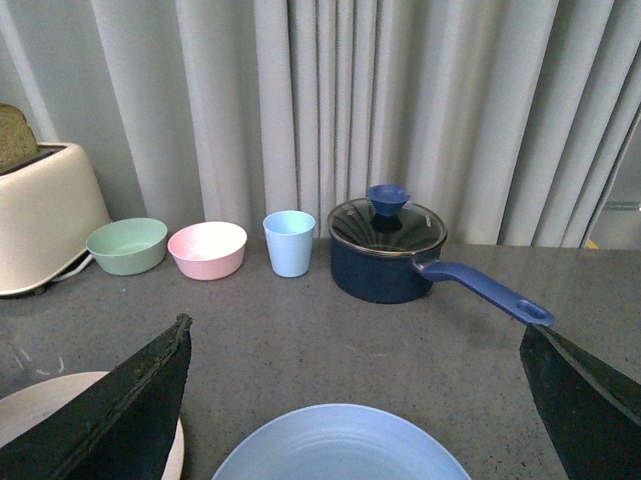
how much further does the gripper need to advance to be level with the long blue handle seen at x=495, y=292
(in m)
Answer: 0.273 m.
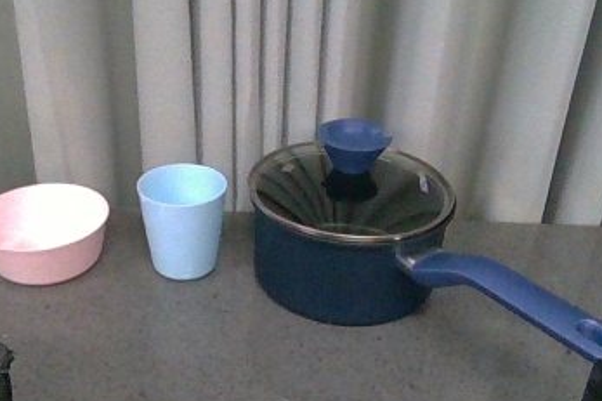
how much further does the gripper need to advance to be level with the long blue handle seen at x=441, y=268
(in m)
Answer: 0.332 m.
